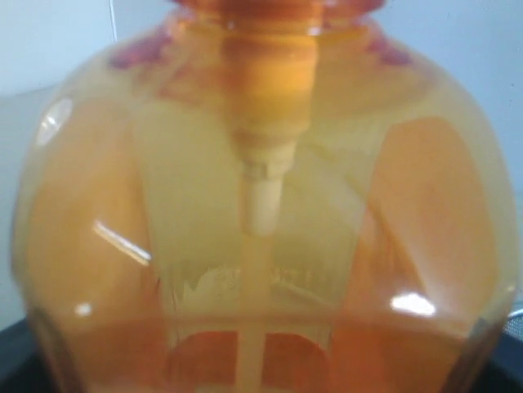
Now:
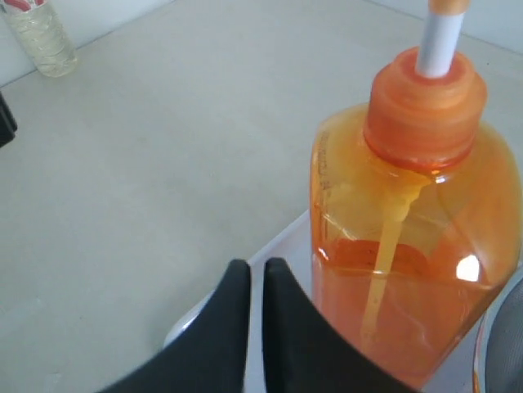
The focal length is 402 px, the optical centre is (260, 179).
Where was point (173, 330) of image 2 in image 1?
out of view
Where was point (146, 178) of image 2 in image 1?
out of view
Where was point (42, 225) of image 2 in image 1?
out of view
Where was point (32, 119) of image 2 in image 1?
out of view
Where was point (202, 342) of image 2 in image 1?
on the gripper
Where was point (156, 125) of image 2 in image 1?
out of view
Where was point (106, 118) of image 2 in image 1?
out of view
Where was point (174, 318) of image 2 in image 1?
out of view
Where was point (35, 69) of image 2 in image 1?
out of view
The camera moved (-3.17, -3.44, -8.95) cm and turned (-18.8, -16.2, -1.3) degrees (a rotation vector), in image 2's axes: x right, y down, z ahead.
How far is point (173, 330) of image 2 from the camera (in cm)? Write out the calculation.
Same point in image 1: out of view, so can't triangulate
Estimated depth ≈ 32.7 cm
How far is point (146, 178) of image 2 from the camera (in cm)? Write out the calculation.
Same point in image 1: out of view, so can't triangulate
Estimated depth ≈ 45.2 cm
